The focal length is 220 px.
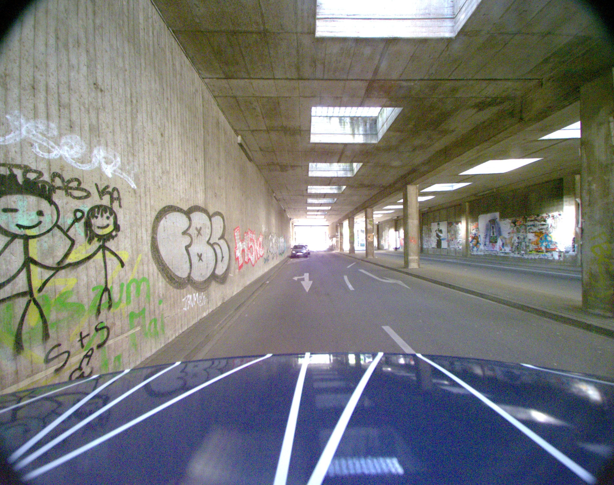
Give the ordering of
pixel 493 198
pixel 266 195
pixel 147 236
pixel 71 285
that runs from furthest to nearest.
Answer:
pixel 493 198 → pixel 266 195 → pixel 147 236 → pixel 71 285

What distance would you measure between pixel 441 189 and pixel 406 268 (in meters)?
7.78

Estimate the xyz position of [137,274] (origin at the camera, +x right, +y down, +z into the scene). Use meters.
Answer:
(-2.15, 0.37, 2.72)

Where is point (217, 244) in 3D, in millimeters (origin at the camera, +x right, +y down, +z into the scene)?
(-2184, -21, 5213)

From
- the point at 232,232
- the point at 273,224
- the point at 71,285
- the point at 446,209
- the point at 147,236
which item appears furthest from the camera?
the point at 446,209

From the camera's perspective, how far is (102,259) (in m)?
2.26

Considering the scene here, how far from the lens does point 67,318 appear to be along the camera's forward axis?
1921mm

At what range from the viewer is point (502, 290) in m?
6.28

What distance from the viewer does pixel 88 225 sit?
2.12 m

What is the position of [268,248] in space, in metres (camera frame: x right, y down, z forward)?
(-2.25, 0.20, 12.13)

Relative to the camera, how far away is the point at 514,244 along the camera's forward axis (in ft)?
45.3

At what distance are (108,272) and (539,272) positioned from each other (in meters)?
15.4

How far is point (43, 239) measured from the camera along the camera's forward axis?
1.76 meters

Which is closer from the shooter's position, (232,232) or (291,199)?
(232,232)

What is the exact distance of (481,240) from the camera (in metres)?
16.5

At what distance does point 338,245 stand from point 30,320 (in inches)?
1357

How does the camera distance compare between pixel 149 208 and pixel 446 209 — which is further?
pixel 446 209

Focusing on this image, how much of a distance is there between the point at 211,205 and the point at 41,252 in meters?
3.32

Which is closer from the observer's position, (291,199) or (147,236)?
(147,236)

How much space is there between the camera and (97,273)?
7.20 feet

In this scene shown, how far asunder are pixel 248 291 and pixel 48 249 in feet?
19.0

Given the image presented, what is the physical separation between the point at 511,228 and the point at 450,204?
6118 millimetres

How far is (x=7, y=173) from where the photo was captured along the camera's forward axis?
1.56 m
